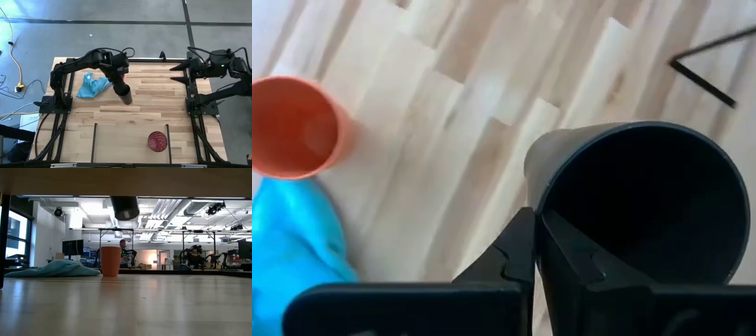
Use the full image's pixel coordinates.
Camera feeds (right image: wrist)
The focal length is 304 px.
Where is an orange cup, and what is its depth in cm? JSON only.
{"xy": [282, 126], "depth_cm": 27.5}
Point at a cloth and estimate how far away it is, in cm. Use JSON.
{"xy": [282, 248], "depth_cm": 28.2}
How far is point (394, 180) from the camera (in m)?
0.345
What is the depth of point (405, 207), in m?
0.351
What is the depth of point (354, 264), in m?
0.340
